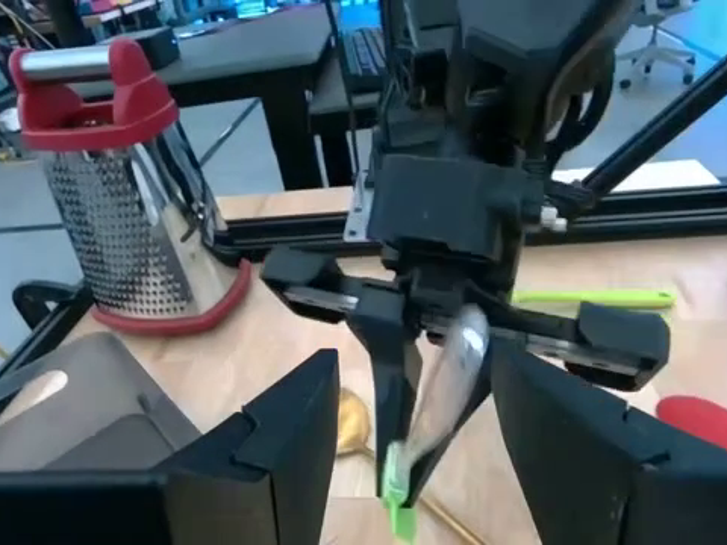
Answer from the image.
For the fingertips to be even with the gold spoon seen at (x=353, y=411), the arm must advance 19.9 cm.
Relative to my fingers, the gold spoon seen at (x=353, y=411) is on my left.
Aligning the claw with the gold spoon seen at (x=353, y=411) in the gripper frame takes 2.0 cm left and 15.2 cm down.
